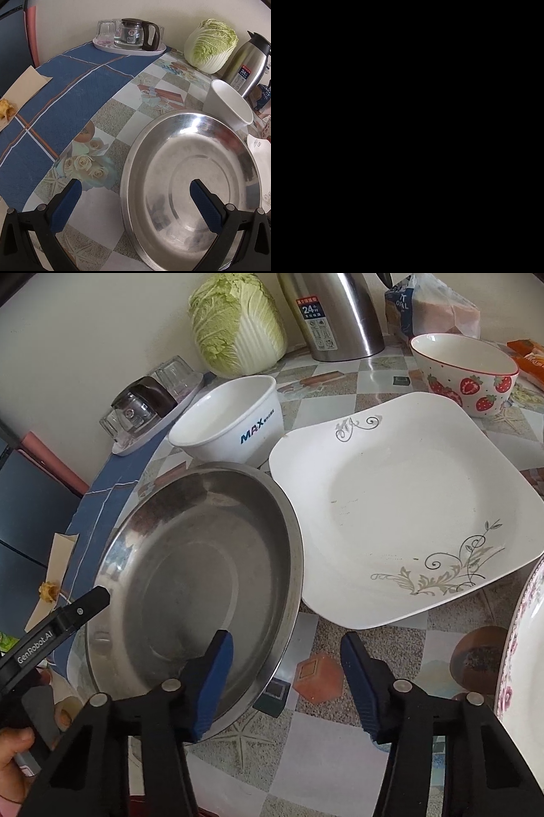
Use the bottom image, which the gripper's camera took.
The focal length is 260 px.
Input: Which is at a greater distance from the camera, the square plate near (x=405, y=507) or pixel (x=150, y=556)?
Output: Pixel (x=150, y=556)
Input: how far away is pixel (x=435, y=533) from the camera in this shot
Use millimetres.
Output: Approximately 137 mm
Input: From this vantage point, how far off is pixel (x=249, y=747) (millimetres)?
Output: Approximately 125 mm
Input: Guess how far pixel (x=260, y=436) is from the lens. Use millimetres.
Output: Approximately 216 mm
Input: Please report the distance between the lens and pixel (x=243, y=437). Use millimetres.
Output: Approximately 203 mm
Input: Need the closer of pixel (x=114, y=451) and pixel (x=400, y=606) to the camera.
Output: Pixel (x=400, y=606)
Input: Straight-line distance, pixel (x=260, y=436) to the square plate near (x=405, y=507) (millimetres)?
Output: Approximately 136 mm
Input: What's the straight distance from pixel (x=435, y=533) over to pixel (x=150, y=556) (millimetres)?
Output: Approximately 258 mm
